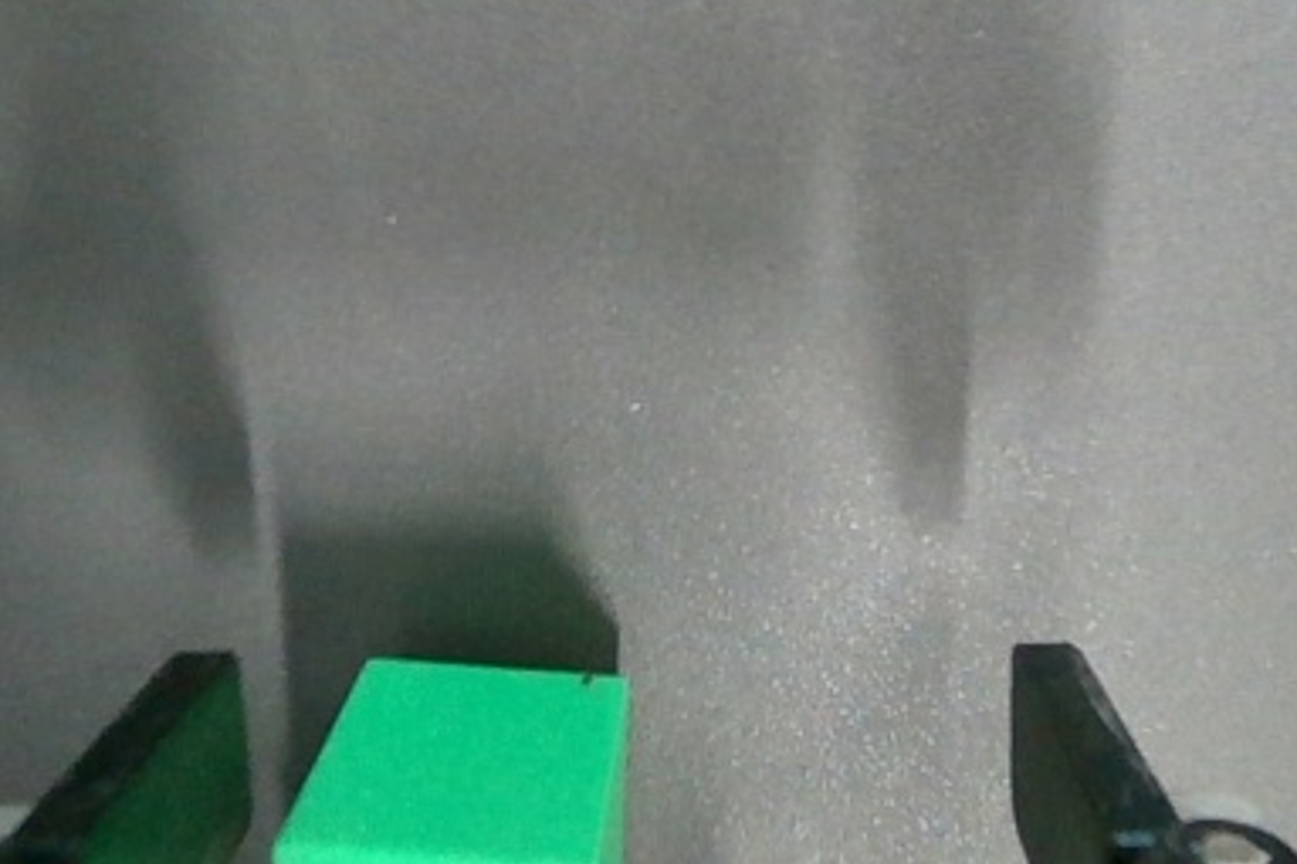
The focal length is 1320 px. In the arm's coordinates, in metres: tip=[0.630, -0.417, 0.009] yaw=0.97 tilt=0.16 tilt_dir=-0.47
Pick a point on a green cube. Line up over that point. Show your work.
Green cube: at (452, 858)
Spot straight below the gripper: (632, 734)
Gap right in the image ≈ -0.018 m
Gap up in the image ≈ 0.002 m
Image right, in the arm's axes = (cos(yaw), sin(yaw)) = (cos(0.97), sin(0.97)) = (0.565, 0.825)
Image up, in the arm's axes = (-sin(yaw), cos(yaw)) = (-0.825, 0.565)
Move = gap right × image right + gap up × image up = -0.018 × (0.565, 0.825) + 0.002 × (-0.825, 0.565) = (-0.012, -0.014) m
New position = tip + move = (0.630, -0.417) + (-0.012, -0.014) = (0.618, -0.431) m
Distance to move = √((-0.012)² + (-0.014)²) = 0.018 m
Lined up before moving (within 0.02 m)? 0.018 < 0.02, so yes
